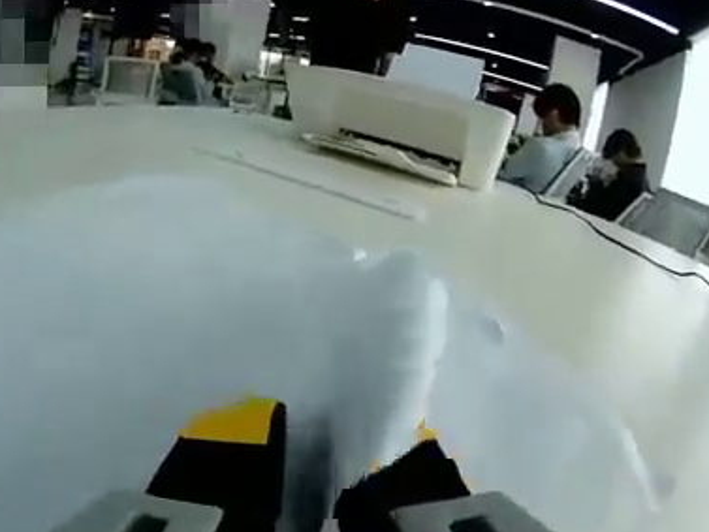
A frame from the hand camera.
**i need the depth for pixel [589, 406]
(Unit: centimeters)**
The depth is 16.0 cm.

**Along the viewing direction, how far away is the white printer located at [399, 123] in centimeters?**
Roughly 66.8 cm from the viewpoint.

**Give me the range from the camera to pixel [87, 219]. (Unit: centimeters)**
21.0 cm, roughly.

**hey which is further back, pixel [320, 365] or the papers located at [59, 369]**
My answer is pixel [320, 365].

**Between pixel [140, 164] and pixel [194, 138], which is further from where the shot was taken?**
The more distant is pixel [194, 138].

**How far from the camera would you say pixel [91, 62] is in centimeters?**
Maybe 398.7 cm.

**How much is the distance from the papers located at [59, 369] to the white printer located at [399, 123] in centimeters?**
Estimated: 66.0 cm.

